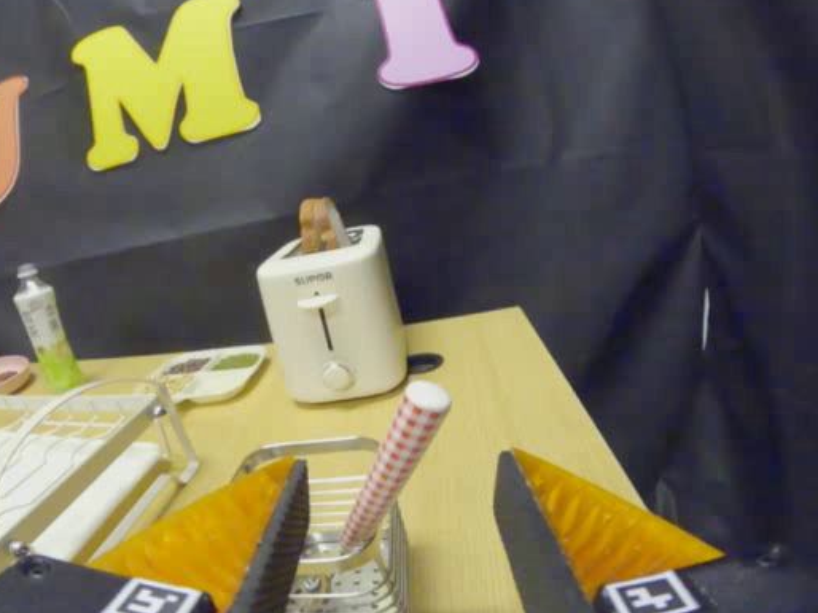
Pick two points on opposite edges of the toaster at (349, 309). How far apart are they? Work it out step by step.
Actual size ≈ 13.0 cm
Edge pixels: (269, 330), (397, 298)
Size in the image = sqrt((397 - 269)^2 + (330 - 298)^2) = 132 px
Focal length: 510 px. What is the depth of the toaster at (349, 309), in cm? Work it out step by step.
Depth = focal length * actual size / size in the image = 510 * 13.0 / 132 = 50.2 cm
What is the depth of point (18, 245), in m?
0.76
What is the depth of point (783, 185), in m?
0.53
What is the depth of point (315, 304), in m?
0.45
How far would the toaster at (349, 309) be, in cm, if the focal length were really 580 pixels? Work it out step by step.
Depth = focal length * actual size / size in the image = 580 * 13.0 / 132 = 57.1 cm
